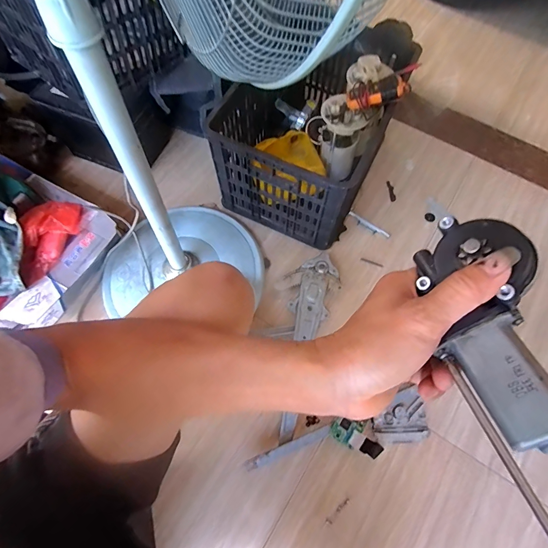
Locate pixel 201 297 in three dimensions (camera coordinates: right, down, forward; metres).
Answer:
(-0.068, 0.022, 0.320)

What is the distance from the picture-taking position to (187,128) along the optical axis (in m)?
1.009

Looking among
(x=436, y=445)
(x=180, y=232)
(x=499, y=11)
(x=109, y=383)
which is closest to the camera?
(x=109, y=383)

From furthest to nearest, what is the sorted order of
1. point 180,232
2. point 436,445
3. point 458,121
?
point 458,121, point 180,232, point 436,445

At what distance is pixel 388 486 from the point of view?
67.8 centimetres

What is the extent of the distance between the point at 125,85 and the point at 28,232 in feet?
1.254

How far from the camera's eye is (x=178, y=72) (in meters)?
0.817

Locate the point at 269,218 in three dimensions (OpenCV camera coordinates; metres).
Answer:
(-0.011, -0.143, 0.884)

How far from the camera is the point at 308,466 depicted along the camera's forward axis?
2.262 feet

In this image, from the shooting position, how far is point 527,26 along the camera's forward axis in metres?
1.200

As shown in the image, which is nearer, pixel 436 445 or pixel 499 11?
pixel 436 445

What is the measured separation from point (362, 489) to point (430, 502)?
130mm

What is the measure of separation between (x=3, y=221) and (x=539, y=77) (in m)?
1.577

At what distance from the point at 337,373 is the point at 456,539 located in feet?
2.252

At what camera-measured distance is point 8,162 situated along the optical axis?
80.2 centimetres

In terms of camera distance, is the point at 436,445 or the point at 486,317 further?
the point at 436,445

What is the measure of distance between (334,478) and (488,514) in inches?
11.63

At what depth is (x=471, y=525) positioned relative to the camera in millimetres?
654

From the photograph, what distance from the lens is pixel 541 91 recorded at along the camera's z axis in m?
1.097

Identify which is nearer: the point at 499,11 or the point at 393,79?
the point at 393,79

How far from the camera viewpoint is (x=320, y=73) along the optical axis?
0.965 m

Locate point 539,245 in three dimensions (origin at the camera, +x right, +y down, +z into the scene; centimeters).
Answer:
(69.3, -7.5, 88.9)

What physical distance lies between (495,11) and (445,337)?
1.562 m
